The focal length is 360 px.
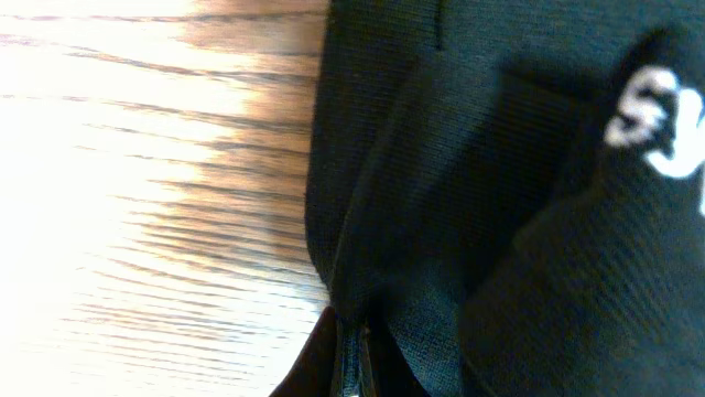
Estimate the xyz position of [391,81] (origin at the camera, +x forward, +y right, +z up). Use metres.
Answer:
(0.072, 0.008, 0.024)

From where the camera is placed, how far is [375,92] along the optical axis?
73 millimetres

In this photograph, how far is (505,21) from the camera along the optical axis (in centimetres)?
6.7

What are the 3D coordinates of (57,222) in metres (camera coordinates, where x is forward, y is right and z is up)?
(0.094, -0.079, -0.006)

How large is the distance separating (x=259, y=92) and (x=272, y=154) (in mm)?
14

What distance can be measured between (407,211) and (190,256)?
0.192 feet

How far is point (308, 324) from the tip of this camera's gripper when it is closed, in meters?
0.013

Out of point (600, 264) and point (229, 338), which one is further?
point (229, 338)

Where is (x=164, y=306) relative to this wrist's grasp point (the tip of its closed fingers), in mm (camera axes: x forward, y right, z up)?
(7, -53, 3)

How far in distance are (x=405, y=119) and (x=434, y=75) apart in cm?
1.0

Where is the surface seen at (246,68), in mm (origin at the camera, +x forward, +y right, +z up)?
(75, -23, 28)

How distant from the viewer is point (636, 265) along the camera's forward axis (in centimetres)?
7.3

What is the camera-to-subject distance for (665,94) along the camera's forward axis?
0.065 metres

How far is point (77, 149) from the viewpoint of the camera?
8.6 centimetres

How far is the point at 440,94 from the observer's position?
0.071m

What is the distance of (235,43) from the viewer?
74mm

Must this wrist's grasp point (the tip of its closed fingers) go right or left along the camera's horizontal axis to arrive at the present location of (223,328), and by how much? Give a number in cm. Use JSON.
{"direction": "left", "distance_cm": 3.7}

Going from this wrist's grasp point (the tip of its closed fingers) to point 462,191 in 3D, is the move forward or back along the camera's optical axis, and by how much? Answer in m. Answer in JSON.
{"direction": "back", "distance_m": 0.017}

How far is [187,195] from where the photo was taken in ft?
0.289

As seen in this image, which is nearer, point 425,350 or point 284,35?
point 284,35

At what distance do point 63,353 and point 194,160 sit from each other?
3.35 inches

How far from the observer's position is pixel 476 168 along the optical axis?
7.6 centimetres

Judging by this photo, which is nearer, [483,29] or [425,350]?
[483,29]

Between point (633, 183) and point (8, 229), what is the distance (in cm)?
15.2

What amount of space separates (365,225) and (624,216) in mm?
52
